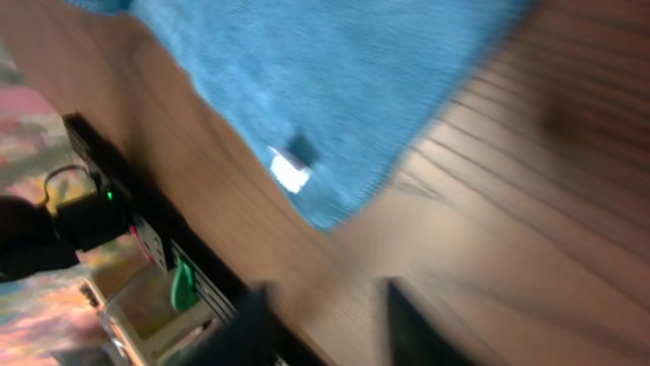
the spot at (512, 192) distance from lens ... 11.7 cm.
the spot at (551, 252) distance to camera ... 11.6 cm.
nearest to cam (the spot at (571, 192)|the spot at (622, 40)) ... The spot at (622, 40).
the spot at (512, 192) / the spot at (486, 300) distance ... 5.3 cm.
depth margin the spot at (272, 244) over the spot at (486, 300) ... 10.6 cm.
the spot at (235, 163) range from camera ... 23.8 cm.
